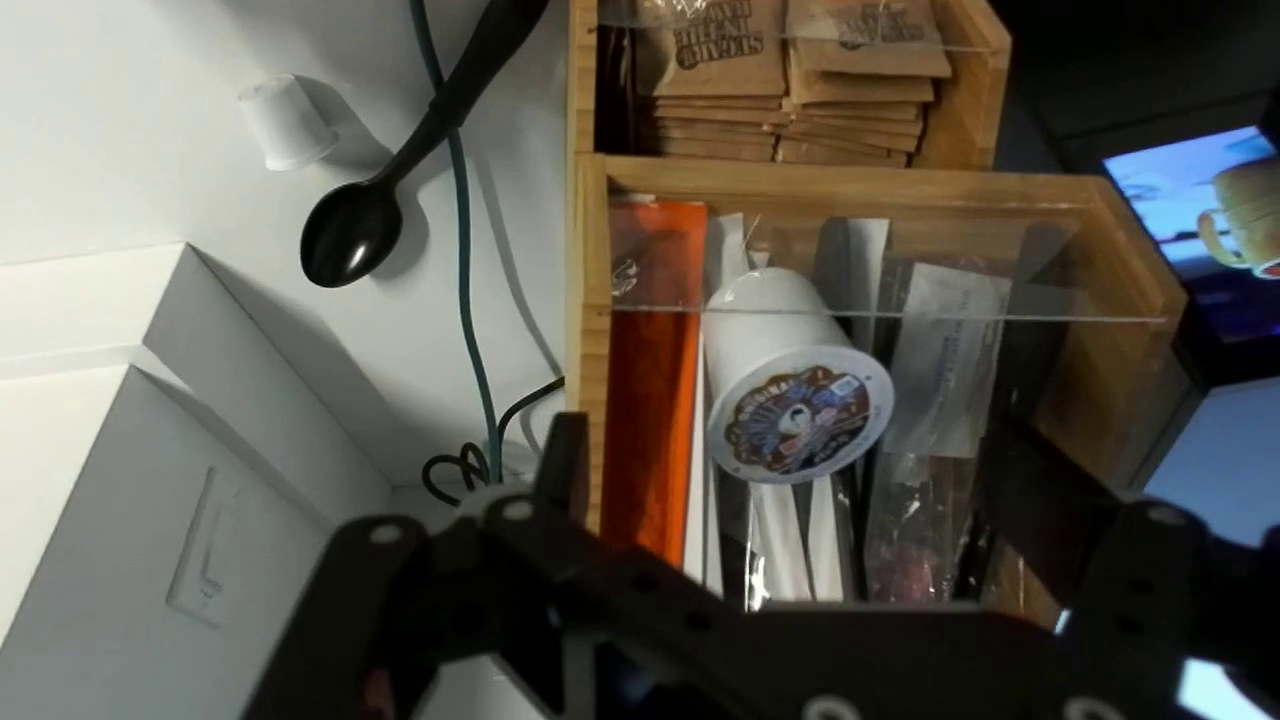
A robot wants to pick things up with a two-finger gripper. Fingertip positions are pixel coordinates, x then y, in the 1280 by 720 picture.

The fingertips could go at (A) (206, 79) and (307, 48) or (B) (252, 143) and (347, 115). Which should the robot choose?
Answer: B

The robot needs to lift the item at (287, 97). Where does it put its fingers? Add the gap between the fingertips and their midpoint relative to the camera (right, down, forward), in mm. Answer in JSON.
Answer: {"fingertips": [[224, 82], [355, 143]], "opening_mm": 81, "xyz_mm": [-228, -161, 475]}

